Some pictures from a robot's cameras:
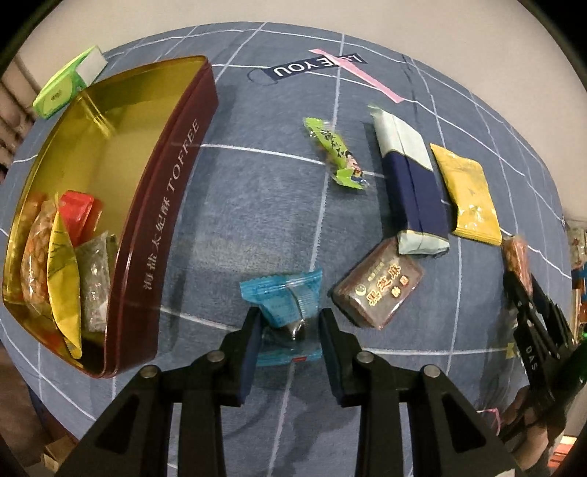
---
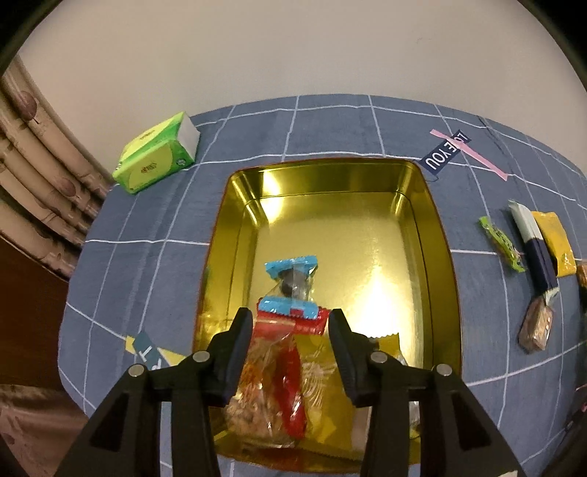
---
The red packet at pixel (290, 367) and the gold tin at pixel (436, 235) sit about 14 cm from each other.
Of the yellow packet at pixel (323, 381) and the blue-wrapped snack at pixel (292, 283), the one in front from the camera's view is the yellow packet.
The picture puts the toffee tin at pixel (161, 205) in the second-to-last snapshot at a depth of 11 cm.
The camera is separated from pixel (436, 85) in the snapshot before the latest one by 21 cm.
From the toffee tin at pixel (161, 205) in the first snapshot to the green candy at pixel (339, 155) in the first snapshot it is 12 cm.
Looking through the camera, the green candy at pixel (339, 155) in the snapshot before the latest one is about 14 cm away.
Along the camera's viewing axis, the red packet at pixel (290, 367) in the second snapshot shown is 14 cm out.
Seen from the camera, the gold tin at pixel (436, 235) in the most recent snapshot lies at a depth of 14 cm.
